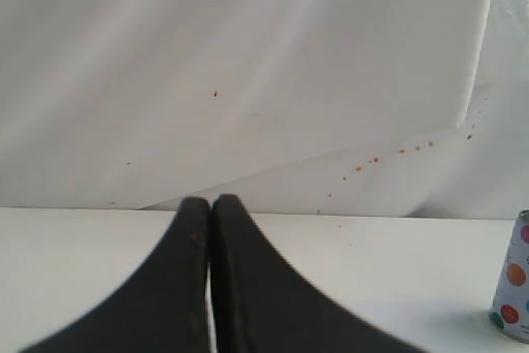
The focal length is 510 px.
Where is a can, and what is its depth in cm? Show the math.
Pixel: (514, 313)
Endpoints: (514, 227), (514, 339)
Size in the image = 339 - 227 = 112 px
Real size ≈ 12.6 cm
Depth = focal length * real size / size in the image = 510 * 12.6 / 112 = 57.4 cm
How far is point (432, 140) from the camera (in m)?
0.806
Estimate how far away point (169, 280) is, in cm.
7.9
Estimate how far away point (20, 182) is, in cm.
74.9
